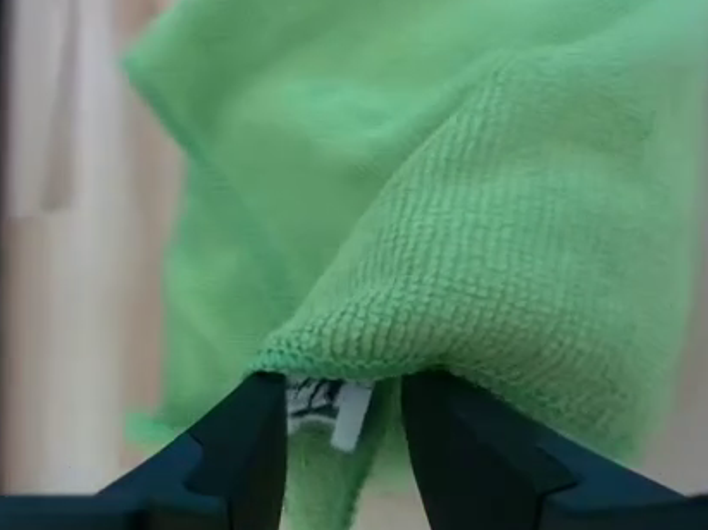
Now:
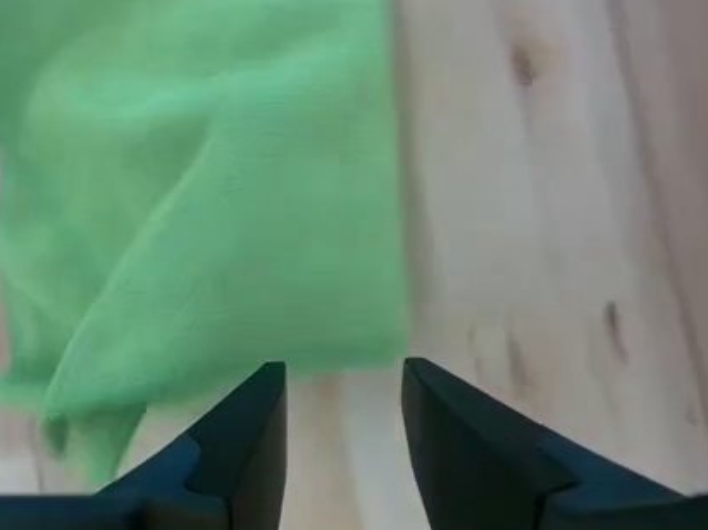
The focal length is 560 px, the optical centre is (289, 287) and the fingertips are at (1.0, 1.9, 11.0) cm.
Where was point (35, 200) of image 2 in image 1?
[222, 217]
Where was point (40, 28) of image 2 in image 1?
[272, 31]
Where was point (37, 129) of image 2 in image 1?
[240, 137]
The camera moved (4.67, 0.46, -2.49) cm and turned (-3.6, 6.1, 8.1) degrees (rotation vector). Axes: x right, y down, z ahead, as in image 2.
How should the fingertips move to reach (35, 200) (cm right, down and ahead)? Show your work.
Match in image 1: (222, 217)
Lens distortion: small
Corrected for the turn = (222, 217) rotated by (3.6, -6.1, -8.1) degrees = (148, 194)
Shift in x = 148 - 35 = 113 px
Pixels from centre = 148 - 289 = -141 px
Depth = (focal length · move right - pixels from centre · move ahead) / shift = (560 · 4.67 - (-141) · (-2.49)) / 113 = (2615.2 - 351.09) / 113 = 2264.11 / 113 = 20.0 cm
Right of the camera = (x - centre x) · depth / focal length = (35 - 289) · 20.0 / 560 = -9.1 cm
Down from the camera = (y - centre y) · depth / focal length = (200 - 287) · 20.0 / 560 = -3.1 cm
Offset = (right, down, depth) - fingertips = (-9.1, -3.1, 20.0) - (1.0, 1.9, 11.0) = (-10.1, -5.0, 9.0) cm
Between the fingers? no
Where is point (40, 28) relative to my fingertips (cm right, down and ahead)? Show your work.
Match in image 1: (272, 31)
Lens distortion: small
Corrected for the turn = (272, 31) rotated by (3.6, -6.1, -8.1) degrees = (170, -7)
Shift in x = 170 - 40 = 130 px
Pixels from centre = 170 - 289 = -119 px
Depth = (focal length · move right - pixels from centre · move ahead) / shift = (560 · 4.67 - (-119) · (-2.49)) / 130 = (2615.2 - 296.31) / 130 = 2318.89 / 130 = 17.8 cm
Right of the camera ≈ -8.0 cm
Down from the camera ≈ -8.4 cm
Offset = (right, down, depth) - fingertips = (-8.0, -8.4, 17.8) - (1.0, 1.9, 11.0) = (-9.0, -10.3, 6.8) cm
Between the fingers? no
